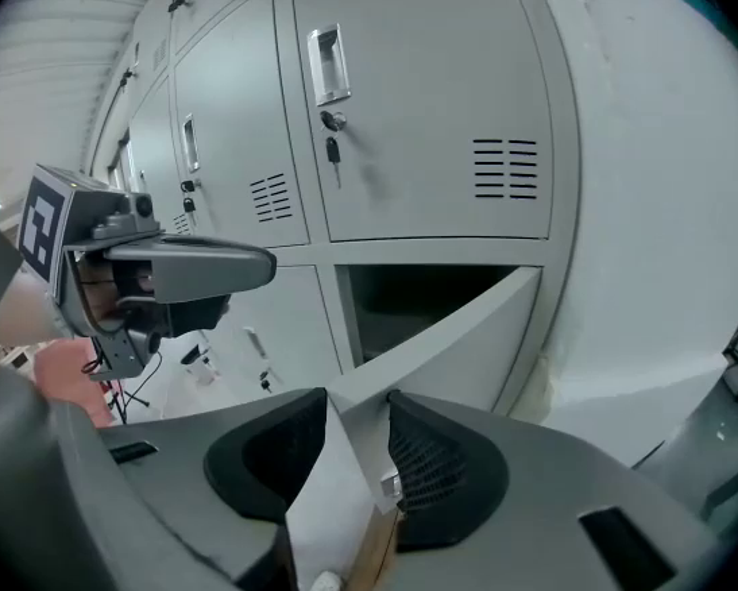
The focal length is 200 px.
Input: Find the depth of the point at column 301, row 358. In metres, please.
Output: 0.41
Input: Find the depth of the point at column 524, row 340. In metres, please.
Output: 0.24
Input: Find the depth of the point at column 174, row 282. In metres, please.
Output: 0.09
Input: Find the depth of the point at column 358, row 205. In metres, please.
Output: 0.23
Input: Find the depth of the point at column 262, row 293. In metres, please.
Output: 0.35
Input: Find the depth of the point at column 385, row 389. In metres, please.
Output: 0.10
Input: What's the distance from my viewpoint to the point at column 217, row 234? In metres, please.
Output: 0.31
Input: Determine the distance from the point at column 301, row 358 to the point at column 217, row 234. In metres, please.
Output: 0.30
